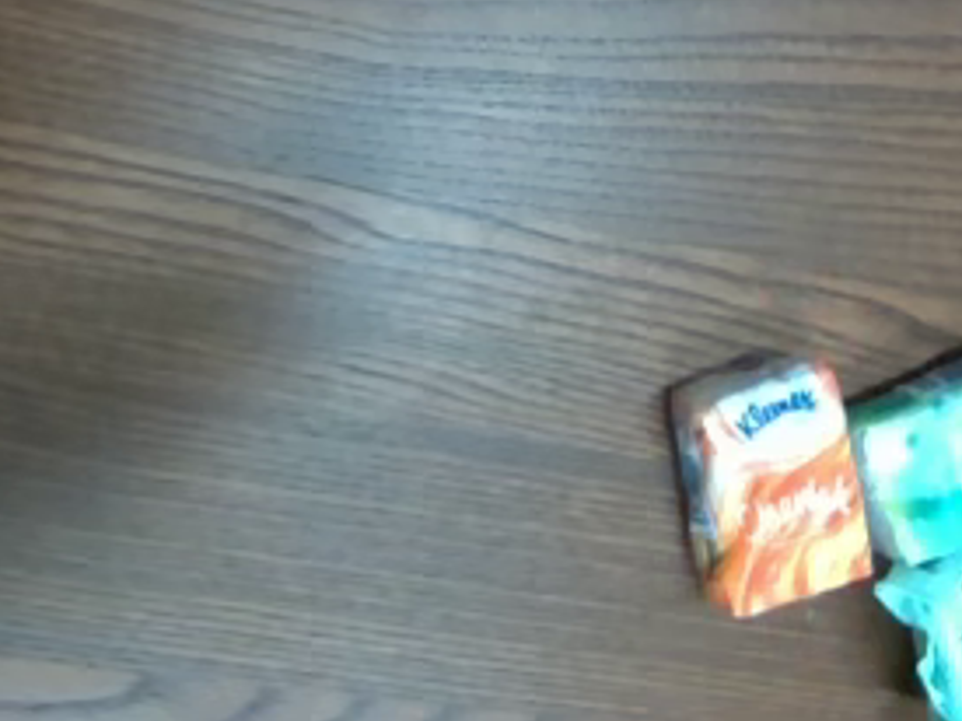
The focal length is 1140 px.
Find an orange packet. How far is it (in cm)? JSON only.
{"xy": [760, 432], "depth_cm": 36.1}
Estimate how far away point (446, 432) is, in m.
0.37
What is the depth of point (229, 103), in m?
0.35
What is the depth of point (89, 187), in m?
0.35
